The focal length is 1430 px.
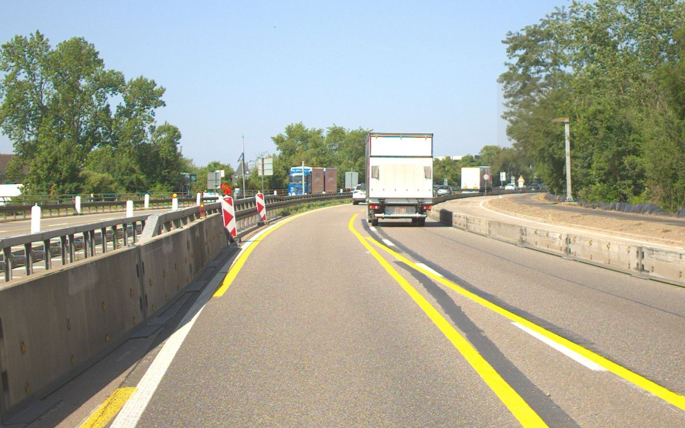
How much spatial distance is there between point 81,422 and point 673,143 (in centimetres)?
6362

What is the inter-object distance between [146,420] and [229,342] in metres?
4.59

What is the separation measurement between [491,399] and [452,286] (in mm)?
11594

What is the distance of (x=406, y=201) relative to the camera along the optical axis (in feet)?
165

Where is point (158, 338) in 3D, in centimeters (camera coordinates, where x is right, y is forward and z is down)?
(-183, 1423, 123)

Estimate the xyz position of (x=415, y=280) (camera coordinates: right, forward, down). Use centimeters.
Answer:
(117, 2305, 107)

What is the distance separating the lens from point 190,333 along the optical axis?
1485cm

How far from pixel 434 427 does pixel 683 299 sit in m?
11.0

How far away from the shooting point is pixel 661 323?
1604cm

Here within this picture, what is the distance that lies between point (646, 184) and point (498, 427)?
7239 centimetres

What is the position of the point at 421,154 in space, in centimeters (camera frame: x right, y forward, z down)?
(279, 5040, -208)

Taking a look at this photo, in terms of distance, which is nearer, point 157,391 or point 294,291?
point 157,391

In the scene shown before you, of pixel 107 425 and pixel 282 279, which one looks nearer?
pixel 107 425

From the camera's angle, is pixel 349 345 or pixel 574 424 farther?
pixel 349 345

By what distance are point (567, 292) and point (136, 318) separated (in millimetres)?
8607

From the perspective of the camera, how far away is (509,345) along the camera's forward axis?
44.7 feet

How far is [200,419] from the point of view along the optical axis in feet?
31.0

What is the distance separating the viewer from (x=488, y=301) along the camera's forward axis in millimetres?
19281

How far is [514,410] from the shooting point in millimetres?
9763

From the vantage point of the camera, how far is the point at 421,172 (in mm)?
50334

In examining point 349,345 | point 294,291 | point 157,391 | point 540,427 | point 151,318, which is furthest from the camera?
point 294,291

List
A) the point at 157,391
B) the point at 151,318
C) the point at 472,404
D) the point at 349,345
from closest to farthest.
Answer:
the point at 472,404, the point at 157,391, the point at 349,345, the point at 151,318

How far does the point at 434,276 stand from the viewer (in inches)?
955
